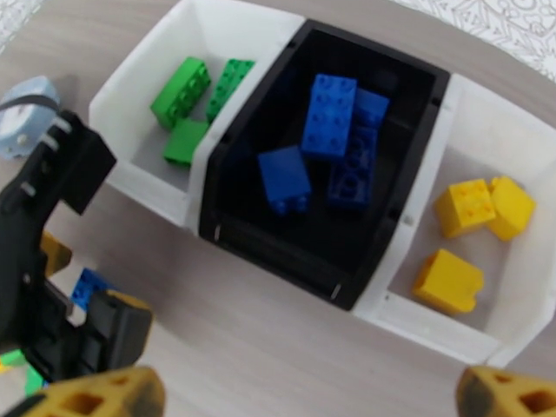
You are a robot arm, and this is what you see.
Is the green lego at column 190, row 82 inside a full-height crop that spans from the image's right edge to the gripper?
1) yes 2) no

2

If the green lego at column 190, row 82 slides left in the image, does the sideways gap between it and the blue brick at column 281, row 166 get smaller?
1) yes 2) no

2

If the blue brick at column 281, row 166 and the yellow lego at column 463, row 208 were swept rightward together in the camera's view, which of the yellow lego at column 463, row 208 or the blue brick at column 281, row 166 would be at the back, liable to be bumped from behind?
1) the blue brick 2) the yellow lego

1

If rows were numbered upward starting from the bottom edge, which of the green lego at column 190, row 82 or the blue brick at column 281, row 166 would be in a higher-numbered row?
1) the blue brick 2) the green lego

2

